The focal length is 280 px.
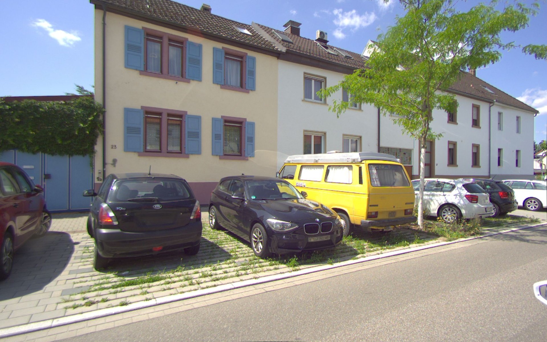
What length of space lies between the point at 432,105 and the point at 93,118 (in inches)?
453

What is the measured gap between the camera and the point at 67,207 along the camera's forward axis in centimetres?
943

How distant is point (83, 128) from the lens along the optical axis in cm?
953

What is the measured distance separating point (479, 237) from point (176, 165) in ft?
33.3

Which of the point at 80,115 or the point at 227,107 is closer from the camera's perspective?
the point at 80,115

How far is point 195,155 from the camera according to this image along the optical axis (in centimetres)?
1157

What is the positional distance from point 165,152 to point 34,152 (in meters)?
3.93

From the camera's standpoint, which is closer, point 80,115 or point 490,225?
point 490,225

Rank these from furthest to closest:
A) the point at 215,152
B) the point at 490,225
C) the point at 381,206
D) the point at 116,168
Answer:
1. the point at 215,152
2. the point at 116,168
3. the point at 490,225
4. the point at 381,206

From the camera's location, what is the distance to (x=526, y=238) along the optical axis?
6921 mm

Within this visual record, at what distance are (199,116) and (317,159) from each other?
6.13 m

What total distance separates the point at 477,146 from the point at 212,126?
22.3m

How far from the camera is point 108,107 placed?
9975mm

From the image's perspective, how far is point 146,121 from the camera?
1117cm

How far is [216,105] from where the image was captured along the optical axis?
12.0m

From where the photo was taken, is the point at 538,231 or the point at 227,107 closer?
the point at 538,231

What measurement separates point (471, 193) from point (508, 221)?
6.55ft

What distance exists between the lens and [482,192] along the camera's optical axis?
9.11 m

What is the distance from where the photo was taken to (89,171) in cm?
971

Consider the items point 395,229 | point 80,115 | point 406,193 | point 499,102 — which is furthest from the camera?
point 499,102

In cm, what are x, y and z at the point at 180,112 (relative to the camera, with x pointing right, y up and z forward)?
(-381, 234, 1125)

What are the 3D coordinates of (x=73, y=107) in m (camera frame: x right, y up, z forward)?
(-6.74, 2.09, 9.34)

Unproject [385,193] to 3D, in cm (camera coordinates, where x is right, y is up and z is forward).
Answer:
(254, -44, 647)
